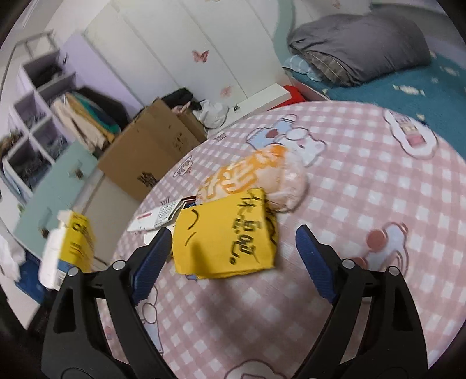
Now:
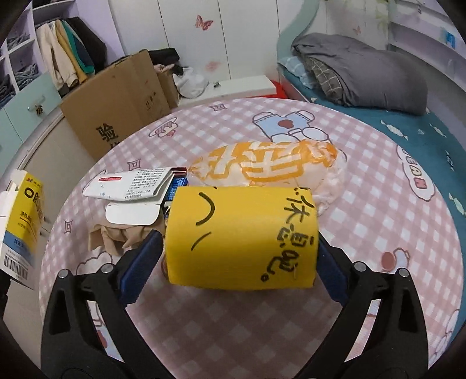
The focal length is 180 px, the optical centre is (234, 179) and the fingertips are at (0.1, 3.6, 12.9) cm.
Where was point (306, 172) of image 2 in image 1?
[259, 176]
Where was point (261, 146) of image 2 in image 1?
[234, 165]
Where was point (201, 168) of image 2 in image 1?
[202, 193]
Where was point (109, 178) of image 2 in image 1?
[144, 215]
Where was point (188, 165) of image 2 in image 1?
[196, 193]
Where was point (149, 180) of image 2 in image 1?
[167, 211]
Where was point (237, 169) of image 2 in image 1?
[220, 187]
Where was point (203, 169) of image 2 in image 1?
[203, 194]
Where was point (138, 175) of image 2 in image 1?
[161, 209]
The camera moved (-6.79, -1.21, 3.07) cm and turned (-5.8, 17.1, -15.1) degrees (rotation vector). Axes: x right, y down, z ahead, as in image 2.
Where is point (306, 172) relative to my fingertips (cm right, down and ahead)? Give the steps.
Match in image 1: (259, 176)
Lens distortion: small
Without the rotation = (259, 176) rotated by (5.8, -17.1, 15.1) degrees = (208, 157)
Parallax in x = 208 - 306 = -98 px
Pixels from centre = 208 - 234 = -26 px
Depth = (focal length * move right - pixels from centre * move ahead) / parallax = (180 * (-6.79) - (-26) * 3.07) / (-98) = (-1222.2 - (-79.82)) / (-98) = -1142.38 / (-98) = 11.7 cm
Right of the camera: about 4.9 cm
Down from the camera: about -0.5 cm
Offset = (right, down, depth) - fingertips = (4.9, -0.5, 11.7) - (0.1, 3.6, 12.9) = (4.8, -4.1, -1.2) cm
Would the fingertips close on that exact spot? no
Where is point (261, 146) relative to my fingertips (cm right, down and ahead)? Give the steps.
Match in image 1: (234, 165)
Lens distortion: small
Without the rotation = (234, 165) rotated by (5.8, -17.1, 15.1) degrees = (185, 139)
Parallax in x = 185 - 261 = -76 px
Pixels from centre = 185 - 234 = -49 px
Depth = (focal length * move right - pixels from centre * move ahead) / parallax = (180 * (-6.79) - (-49) * 3.07) / (-76) = (-1222.2 - (-150.43)) / (-76) = -1071.77 / (-76) = 14.1 cm
Right of the camera = (x - centre x) * depth / focal length = (261 - 234) * 14.1 / 180 = 2.1 cm
Down from the camera = (y - centre y) * depth / focal length = (146 - 179) * 14.1 / 180 = -2.6 cm
Offset = (right, down, depth) - fingertips = (2.1, -2.6, 14.1) - (0.1, 3.6, 12.9) = (2.0, -6.2, 1.2) cm
Would the fingertips close on that exact spot? no
